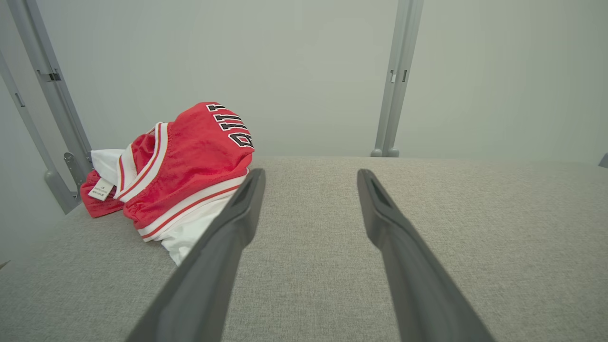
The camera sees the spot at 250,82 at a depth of 63.0 cm.
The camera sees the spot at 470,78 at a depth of 64.0 cm.
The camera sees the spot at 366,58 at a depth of 62.1 cm.
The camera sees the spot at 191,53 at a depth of 57.5 cm.
